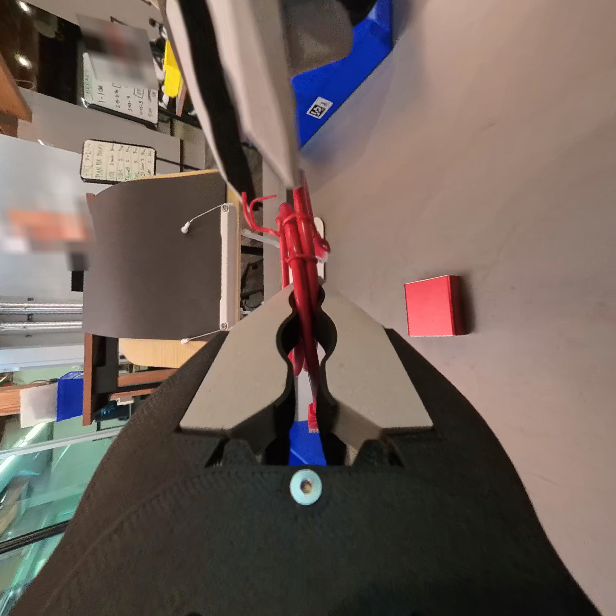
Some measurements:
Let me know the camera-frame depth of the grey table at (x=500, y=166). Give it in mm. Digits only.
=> 249
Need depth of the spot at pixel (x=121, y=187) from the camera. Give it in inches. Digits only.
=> 18.8
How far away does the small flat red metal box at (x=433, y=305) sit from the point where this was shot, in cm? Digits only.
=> 28.1
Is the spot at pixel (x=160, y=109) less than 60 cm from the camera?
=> No.
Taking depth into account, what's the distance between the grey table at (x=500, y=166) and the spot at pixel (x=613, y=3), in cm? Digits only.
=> 11.3
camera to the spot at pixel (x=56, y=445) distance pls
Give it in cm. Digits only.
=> 300.3
